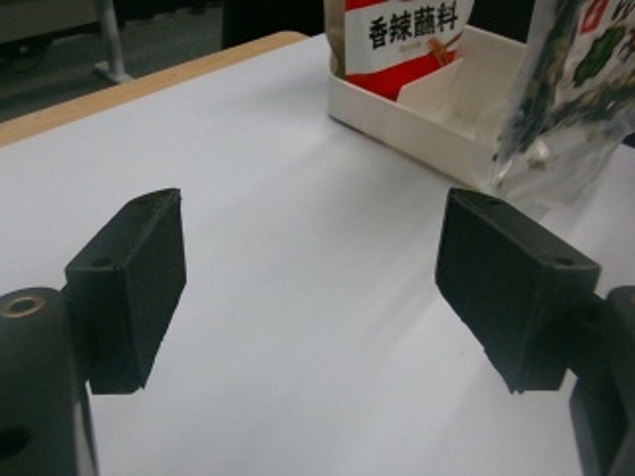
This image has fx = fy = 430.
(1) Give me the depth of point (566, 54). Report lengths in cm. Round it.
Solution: Roughly 21 centimeters.
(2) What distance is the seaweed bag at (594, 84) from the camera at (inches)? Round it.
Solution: Roughly 10 inches.
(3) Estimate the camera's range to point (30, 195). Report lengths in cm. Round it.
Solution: Roughly 33 centimeters.
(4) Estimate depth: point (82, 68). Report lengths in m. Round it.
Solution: Roughly 1.85 meters.
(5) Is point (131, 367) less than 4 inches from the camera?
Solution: Yes.
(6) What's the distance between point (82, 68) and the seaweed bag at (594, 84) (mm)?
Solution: Roughly 2125 millimeters.
